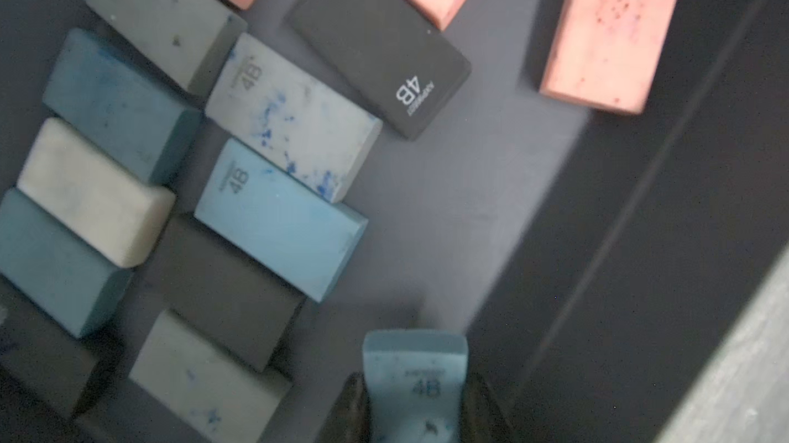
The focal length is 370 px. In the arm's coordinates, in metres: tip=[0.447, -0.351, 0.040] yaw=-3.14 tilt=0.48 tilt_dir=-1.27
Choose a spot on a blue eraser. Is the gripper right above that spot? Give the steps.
Blue eraser: at (409, 442)
Spot straight below the gripper: (409, 397)
Gap right in the image ≈ 0.001 m
Gap up in the image ≈ -0.004 m
Image right, in the arm's axes = (cos(yaw), sin(yaw)) = (cos(-3.14), sin(-3.14)) = (-1.000, -0.002)
Image up, in the arm's axes = (-sin(yaw), cos(yaw)) = (0.002, -1.000)
Move = gap right × image right + gap up × image up = 0.001 × (-1.000, -0.002) + (-0.004) × (0.002, -1.000) = (-0.001, 0.004) m
Target = tip + move = (0.447, -0.351) + (-0.001, 0.004) = (0.446, -0.347) m
Distance to move = √((-0.001)² + 0.004²) = 0.004 m
Lined up (within 0.02 m)? 0.004 < 0.02, so yes
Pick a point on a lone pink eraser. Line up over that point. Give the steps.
Lone pink eraser: at (610, 7)
Spot straight below the gripper: (409, 397)
Gap right in the image ≈ 0.049 m
Gap up in the image ≈ 0.093 m
Image right, in the arm's axes = (cos(yaw), sin(yaw)) = (cos(-3.14), sin(-3.14)) = (-1.000, -0.002)
Image up, in the arm's axes = (-sin(yaw), cos(yaw)) = (0.002, -1.000)
Move = gap right × image right + gap up × image up = 0.049 × (-1.000, -0.002) + 0.093 × (0.002, -1.000) = (-0.049, -0.093) m
Target = tip + move = (0.447, -0.351) + (-0.049, -0.093) = (0.398, -0.444) m
Distance to move = √((-0.049)² + (-0.093)²) = 0.105 m
Lined up before moving (within 0.02 m)? 0.105 ≥ 0.02, so no
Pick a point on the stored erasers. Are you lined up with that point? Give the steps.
Stored erasers: at (236, 110)
Spot straight below the gripper: (409, 397)
Gap right in the image ≈ -0.049 m
Gap up in the image ≈ 0.071 m
Image right, in the arm's axes = (cos(yaw), sin(yaw)) = (cos(-3.14), sin(-3.14)) = (-1.000, -0.002)
Image up, in the arm's axes = (-sin(yaw), cos(yaw)) = (0.002, -1.000)
Move = gap right × image right + gap up × image up = -0.049 × (-1.000, -0.002) + 0.071 × (0.002, -1.000) = (0.049, -0.071) m
Target = tip + move = (0.447, -0.351) + (0.049, -0.071) = (0.496, -0.422) m
Distance to move = √(0.049² + (-0.071)²) = 0.086 m
Lined up (within 0.02 m)? 0.086 ≥ 0.02, so no
